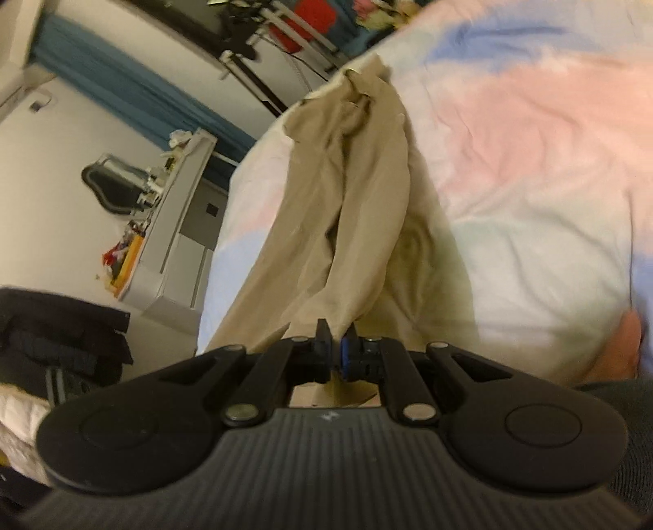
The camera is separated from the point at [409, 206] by 372 mm.
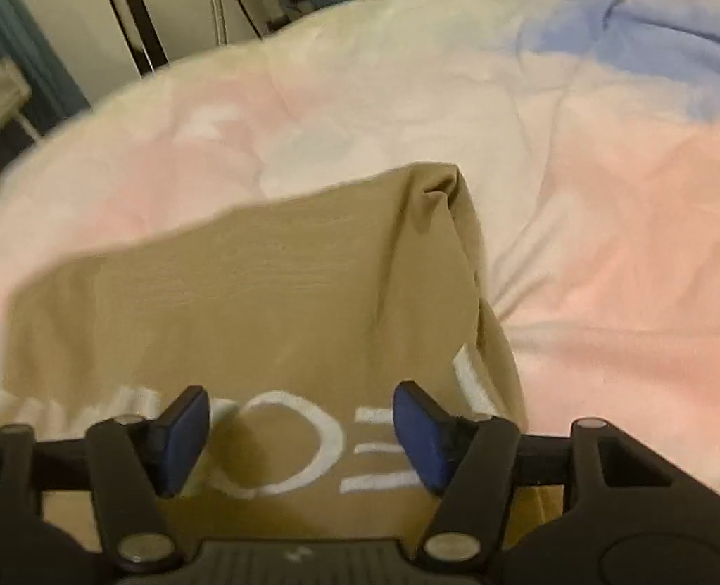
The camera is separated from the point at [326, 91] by 435 mm.
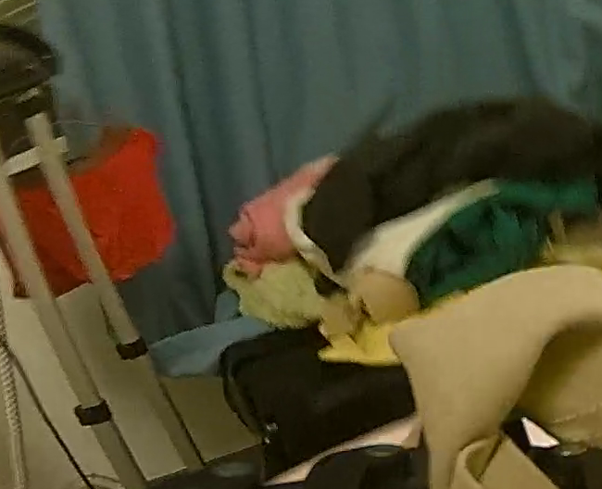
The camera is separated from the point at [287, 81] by 1349 mm.
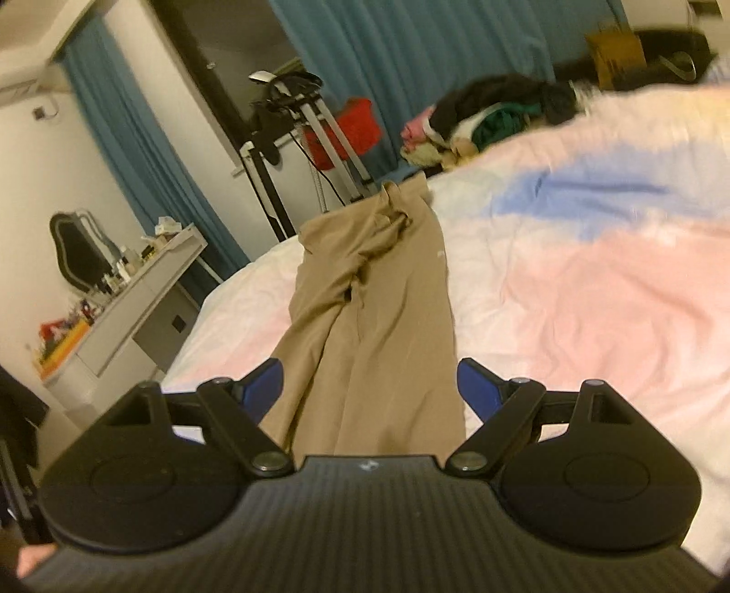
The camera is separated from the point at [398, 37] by 1342 mm.
